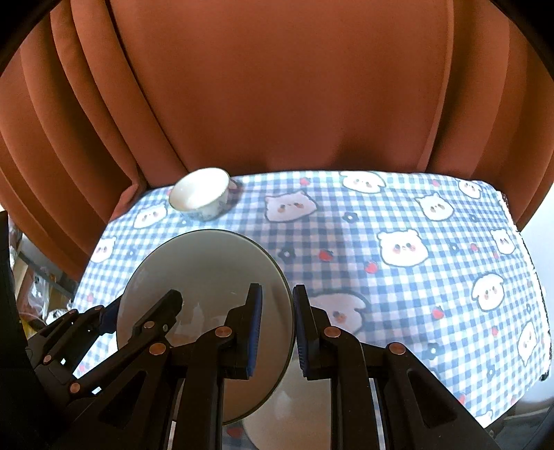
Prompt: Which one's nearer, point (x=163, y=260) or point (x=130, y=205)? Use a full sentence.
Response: Point (x=163, y=260) and point (x=130, y=205) differ in depth, and the closer of them is point (x=163, y=260).

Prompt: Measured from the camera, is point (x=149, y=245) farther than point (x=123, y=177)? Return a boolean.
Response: False

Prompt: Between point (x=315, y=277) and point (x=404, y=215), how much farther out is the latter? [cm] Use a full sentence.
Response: Along the viewing axis, point (x=404, y=215) lies beyond point (x=315, y=277) by 5.2 cm.

